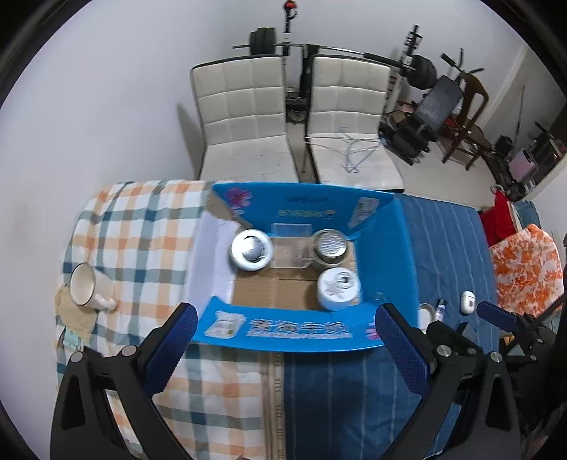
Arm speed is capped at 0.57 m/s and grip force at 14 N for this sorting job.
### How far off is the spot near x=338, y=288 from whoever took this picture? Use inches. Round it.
I'd estimate 13 in.

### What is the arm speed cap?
0.57 m/s

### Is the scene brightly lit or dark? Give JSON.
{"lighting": "brightly lit"}

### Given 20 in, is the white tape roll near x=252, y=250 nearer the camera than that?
yes

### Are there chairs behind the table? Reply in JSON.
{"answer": "yes"}

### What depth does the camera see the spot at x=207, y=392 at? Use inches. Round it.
Looks like 12 in.

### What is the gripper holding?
The gripper does not appear to be holding anything.

